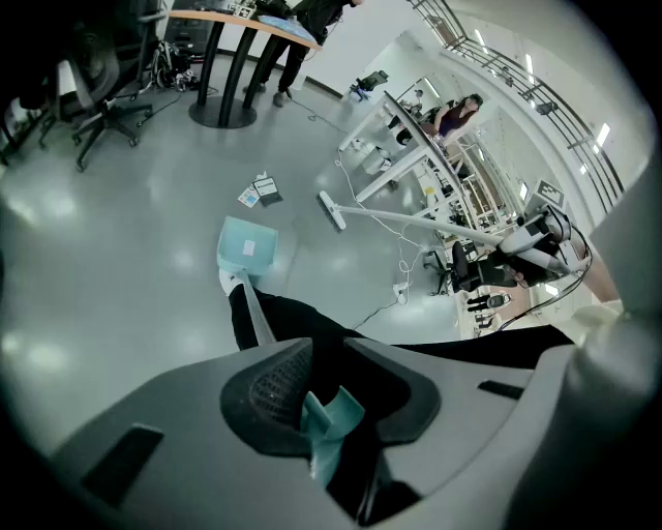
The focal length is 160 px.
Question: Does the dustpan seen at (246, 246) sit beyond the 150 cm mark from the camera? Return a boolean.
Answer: False

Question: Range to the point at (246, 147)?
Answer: Approximately 88.2 cm

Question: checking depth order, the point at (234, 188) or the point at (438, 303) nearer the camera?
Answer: The point at (234, 188)

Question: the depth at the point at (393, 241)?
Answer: Approximately 157.3 cm

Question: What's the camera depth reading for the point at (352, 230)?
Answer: Approximately 124.2 cm

